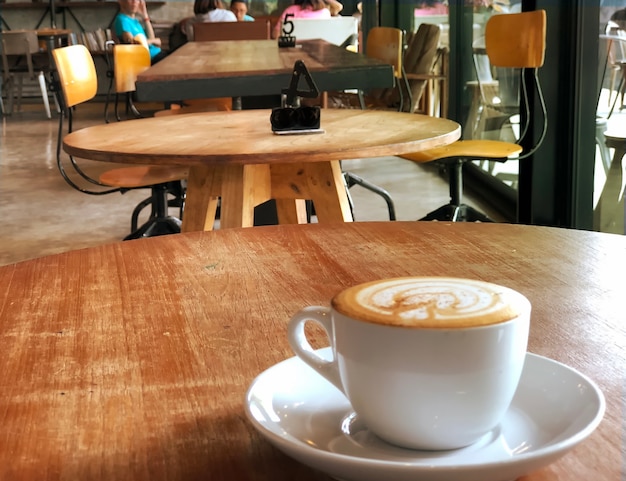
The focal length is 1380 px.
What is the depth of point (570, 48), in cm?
466.0
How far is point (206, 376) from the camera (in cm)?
169.6
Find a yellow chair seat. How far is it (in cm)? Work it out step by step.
Position in the image: (468, 151)
Endpoints: (400, 156), (521, 148)
Span in pixels = √((521 − 400)² + (156 − 148)²) = 121 px
Actual span ≈ 39.6 cm
Distance from the camera = focal length × actual span / span in pixels = 1380 × 39.6 / 121 = 451.6 cm
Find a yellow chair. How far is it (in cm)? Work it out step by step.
Position in the image: (504, 54)
Endpoints: (448, 220), (538, 10)
Span in pixels = √((538 − 448)² + (220 − 10)²) = 228 px
Actual span ≈ 73.8 cm
Distance from the camera = focal length × actual span / span in pixels = 1380 × 73.8 / 228 = 446.7 cm
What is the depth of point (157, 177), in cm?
435.0
